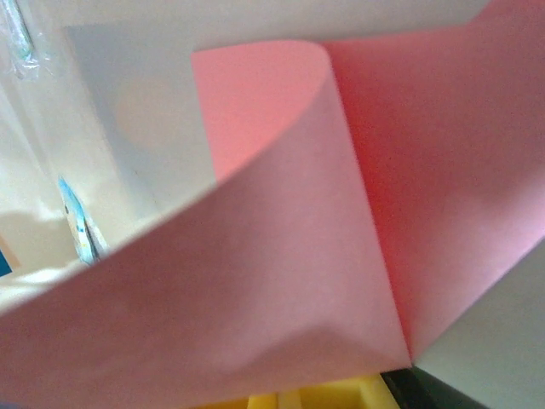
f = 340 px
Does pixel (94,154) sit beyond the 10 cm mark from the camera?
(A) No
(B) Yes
(B) Yes
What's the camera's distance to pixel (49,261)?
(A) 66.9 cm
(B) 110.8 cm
(A) 66.9 cm
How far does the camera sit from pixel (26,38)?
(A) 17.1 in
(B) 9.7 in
(B) 9.7 in
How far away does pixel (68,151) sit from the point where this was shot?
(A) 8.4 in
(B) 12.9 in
(B) 12.9 in
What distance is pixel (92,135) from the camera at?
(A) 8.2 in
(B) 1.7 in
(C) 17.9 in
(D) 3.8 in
(A) 8.2 in
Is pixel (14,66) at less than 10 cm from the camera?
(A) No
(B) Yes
(A) No
